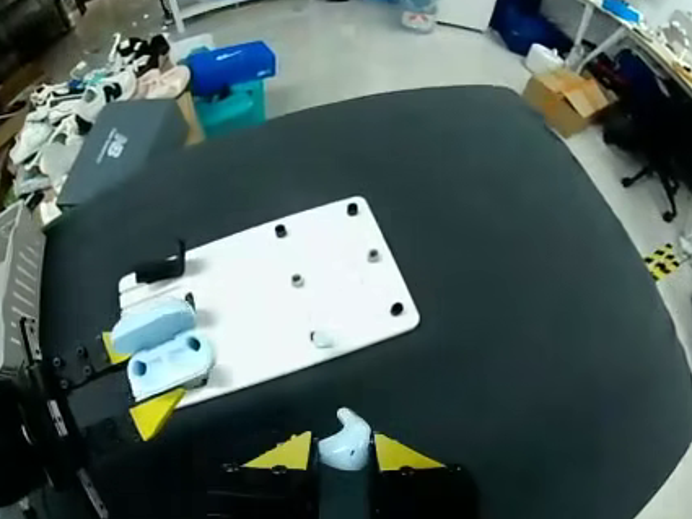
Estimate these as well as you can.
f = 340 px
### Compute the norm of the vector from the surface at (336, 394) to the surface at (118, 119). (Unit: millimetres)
Approximately 799 millimeters.

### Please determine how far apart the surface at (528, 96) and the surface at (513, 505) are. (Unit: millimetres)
Approximately 2080 millimeters.

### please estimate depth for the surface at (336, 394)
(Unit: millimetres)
Approximately 296 millimeters.

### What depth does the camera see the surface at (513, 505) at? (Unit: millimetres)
Approximately 246 millimeters.

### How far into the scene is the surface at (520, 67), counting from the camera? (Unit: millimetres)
Approximately 1959 millimeters.

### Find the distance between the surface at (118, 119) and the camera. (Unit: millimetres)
Approximately 648 millimeters.

